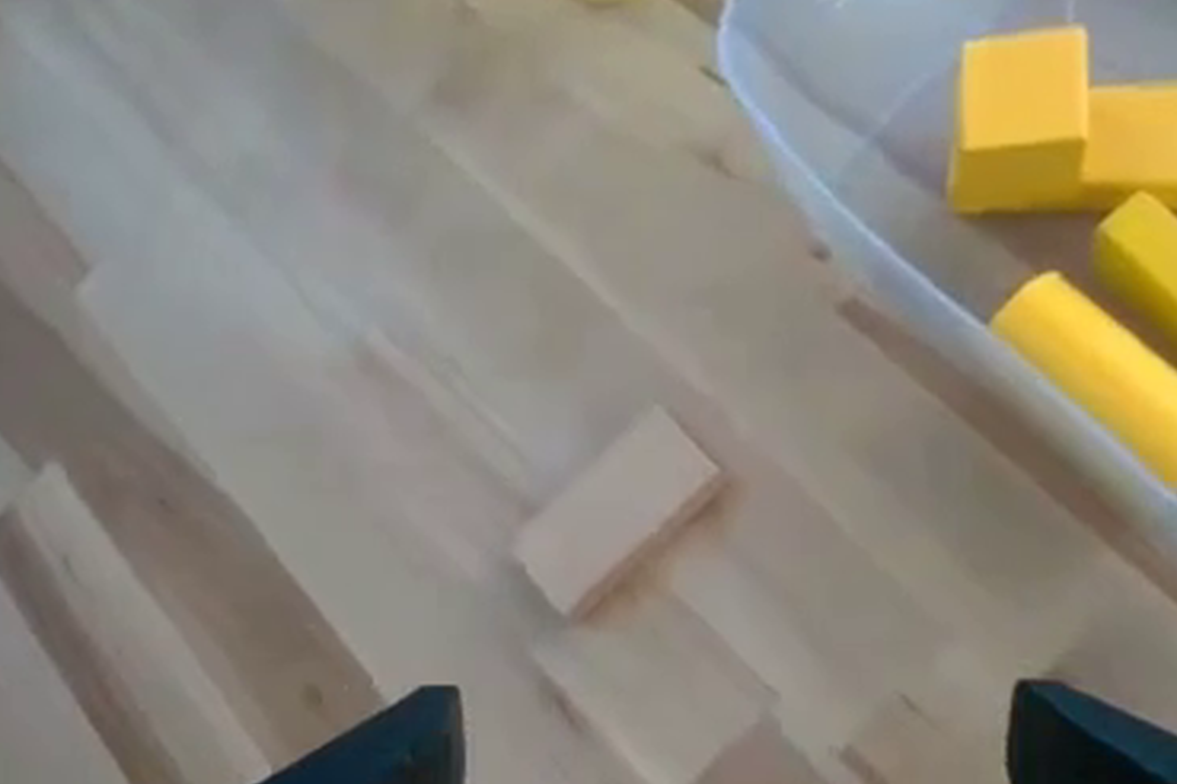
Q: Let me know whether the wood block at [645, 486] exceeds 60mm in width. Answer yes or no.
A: no
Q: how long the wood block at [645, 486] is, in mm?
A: 60
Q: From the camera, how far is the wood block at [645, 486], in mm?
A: 297
